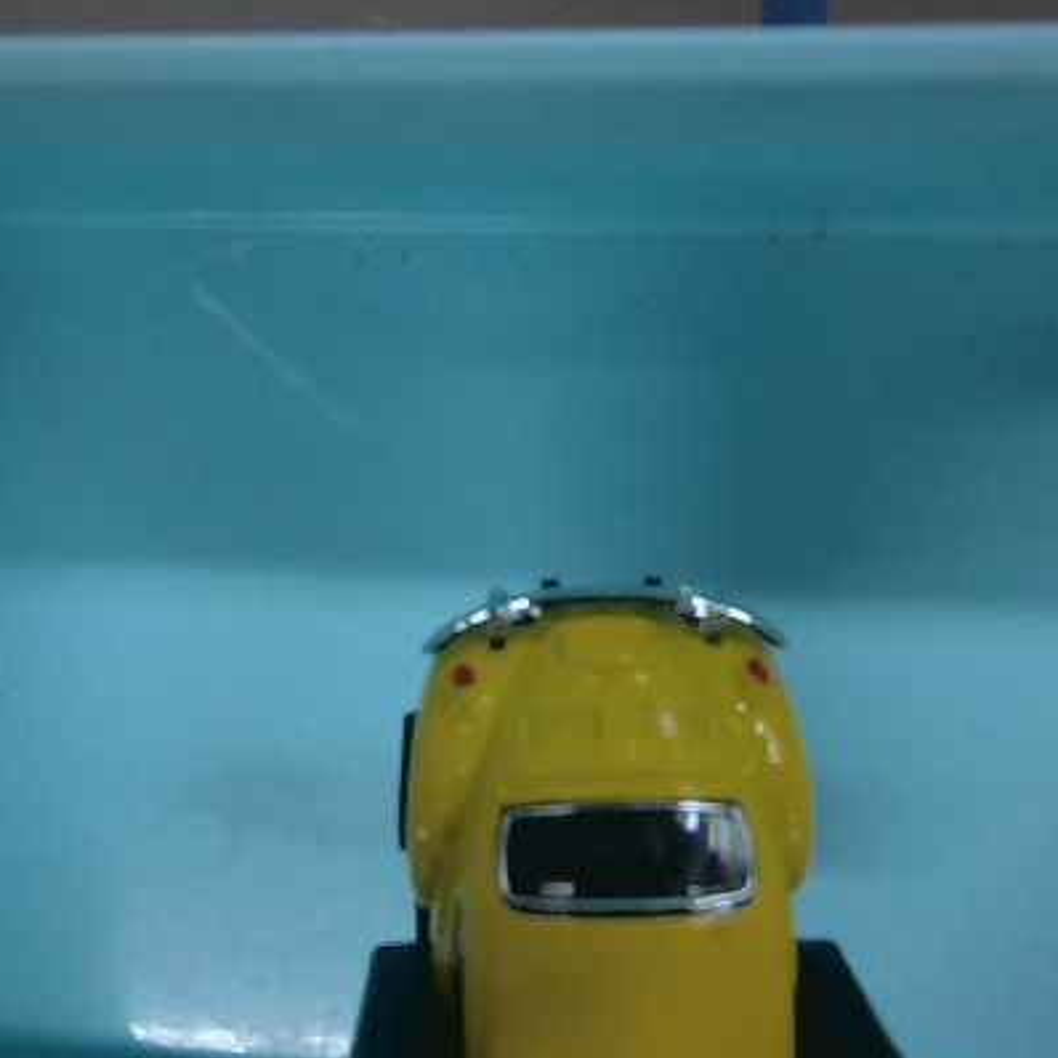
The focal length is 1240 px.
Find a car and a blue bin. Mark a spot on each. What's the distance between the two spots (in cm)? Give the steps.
Car: at (610, 809), depth ≈ 13.0 cm
Blue bin: at (115, 384), depth ≈ 21.7 cm
Gap across the image ≈ 9.9 cm
Depth gap = 21.7 - 13.0 = 8.7 cm
Total distance = √(gap across the image² + depth gap²) = √(9.9² + 8.7²) = 13.2 cm
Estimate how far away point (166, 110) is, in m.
0.124
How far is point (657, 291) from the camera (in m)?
0.201
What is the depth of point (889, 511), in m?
0.202
